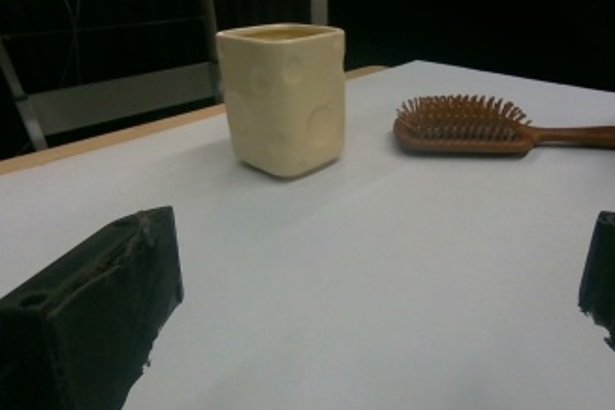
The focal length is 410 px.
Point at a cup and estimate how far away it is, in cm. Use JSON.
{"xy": [283, 96], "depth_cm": 29.9}
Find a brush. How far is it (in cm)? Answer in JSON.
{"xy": [499, 128], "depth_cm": 37.4}
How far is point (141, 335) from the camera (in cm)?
7.4
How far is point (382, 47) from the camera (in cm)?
141.7
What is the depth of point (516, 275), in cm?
23.8
